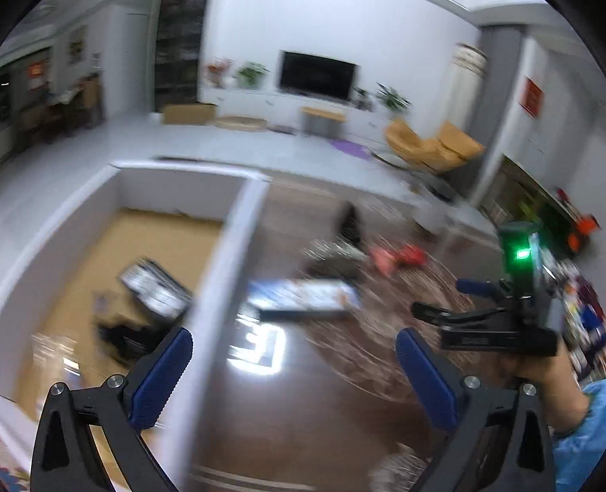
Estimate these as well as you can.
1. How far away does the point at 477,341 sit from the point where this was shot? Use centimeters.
Its depth is about 15.8 cm.
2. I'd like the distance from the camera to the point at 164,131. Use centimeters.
228.9 cm.
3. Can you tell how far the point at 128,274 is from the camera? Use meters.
I'd say 0.261 m.
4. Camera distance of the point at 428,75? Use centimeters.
It's roughly 210.6 cm from the lens.
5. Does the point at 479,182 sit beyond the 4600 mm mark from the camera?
no
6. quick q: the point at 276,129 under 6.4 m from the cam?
yes
